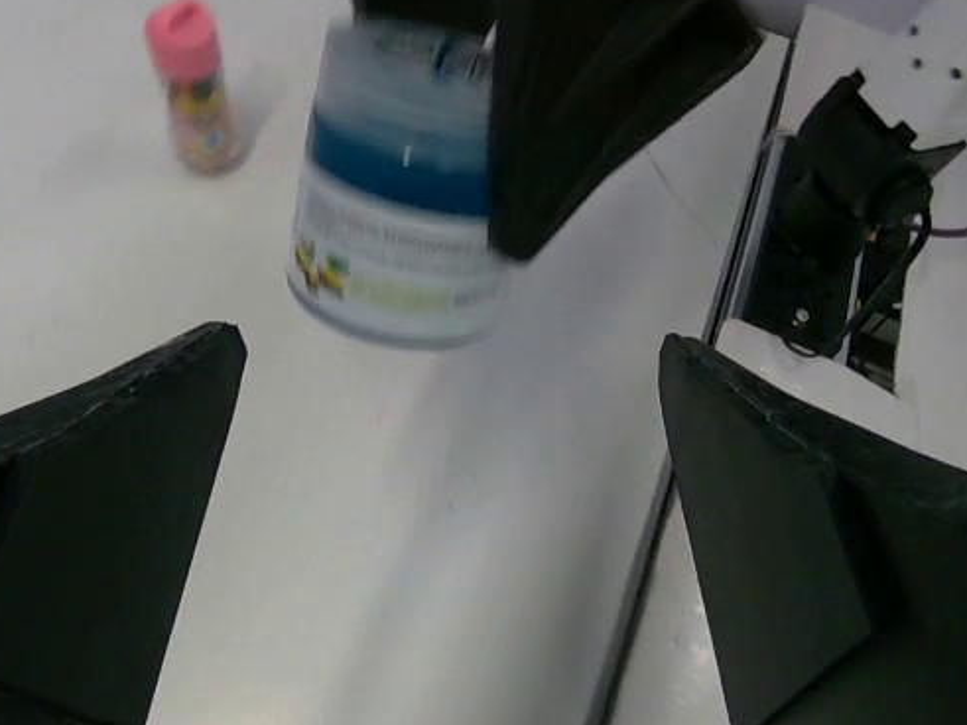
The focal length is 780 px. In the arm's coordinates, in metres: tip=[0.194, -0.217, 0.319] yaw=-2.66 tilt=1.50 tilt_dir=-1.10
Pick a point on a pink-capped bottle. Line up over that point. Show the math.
Pink-capped bottle: pixel (182, 30)
Where the gripper would land: (373, 633)
Offset right in the picture ≈ -0.145 m
Offset up in the picture ≈ 0.301 m
Picture right, in the arm's axes = (cos(yaw), sin(yaw)) = (cos(-2.66), sin(-2.66)) = (-0.886, -0.463)
Picture up, in the arm's axes = (-sin(yaw), cos(yaw)) = (0.463, -0.886)
Move = offset right × picture right + offset up × picture up = -0.145 × (-0.886, -0.463) + 0.301 × (0.463, -0.886) = (0.268, -0.200) m
Target = tip + move = (0.194, -0.217) + (0.268, -0.200) = (0.462, -0.417) m
Length of the move = √(0.268² + (-0.200)²) = 0.334 m
Lined up already (within 0.02 m)? 0.334 ≥ 0.02, so no
